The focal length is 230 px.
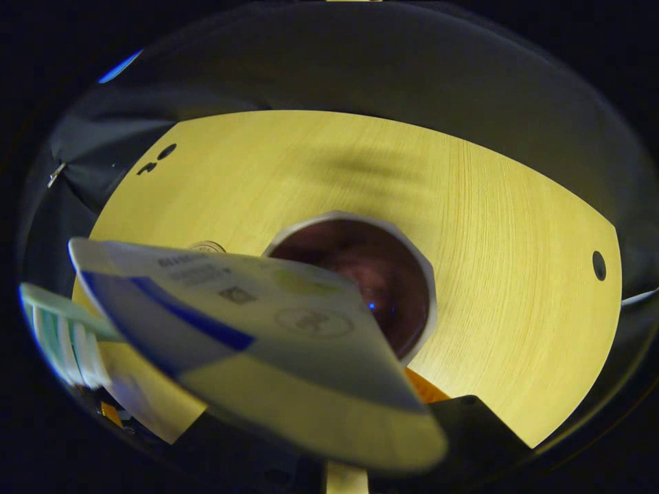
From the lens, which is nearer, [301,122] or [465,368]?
[465,368]

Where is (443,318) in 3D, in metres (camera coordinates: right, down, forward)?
(0.099, 0.071, 0.166)

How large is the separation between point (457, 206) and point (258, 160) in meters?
0.26

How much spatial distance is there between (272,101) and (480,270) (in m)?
0.41

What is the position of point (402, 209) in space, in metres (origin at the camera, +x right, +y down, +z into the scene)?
(0.074, -0.044, 0.214)

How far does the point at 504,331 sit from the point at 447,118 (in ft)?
0.96

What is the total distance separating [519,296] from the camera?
15.7 centimetres

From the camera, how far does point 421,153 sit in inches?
9.47

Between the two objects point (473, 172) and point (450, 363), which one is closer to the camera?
point (450, 363)

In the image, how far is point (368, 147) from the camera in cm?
25.4

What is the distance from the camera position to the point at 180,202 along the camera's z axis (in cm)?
26.5

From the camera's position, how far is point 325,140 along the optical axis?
0.884ft

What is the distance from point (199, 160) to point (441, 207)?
1.220ft

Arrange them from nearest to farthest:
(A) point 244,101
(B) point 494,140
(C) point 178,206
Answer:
(B) point 494,140 → (C) point 178,206 → (A) point 244,101

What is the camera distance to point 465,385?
134mm

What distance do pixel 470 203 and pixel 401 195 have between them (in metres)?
0.08

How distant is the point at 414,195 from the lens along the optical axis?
21.8 centimetres

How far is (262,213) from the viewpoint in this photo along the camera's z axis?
0.769ft

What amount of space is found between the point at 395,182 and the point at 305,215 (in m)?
0.11

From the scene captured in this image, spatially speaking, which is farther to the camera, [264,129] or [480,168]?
[264,129]

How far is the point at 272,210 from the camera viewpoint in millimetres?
233

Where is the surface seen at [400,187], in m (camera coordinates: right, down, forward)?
(0.077, -0.074, 0.224)

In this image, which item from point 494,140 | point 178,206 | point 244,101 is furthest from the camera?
point 244,101
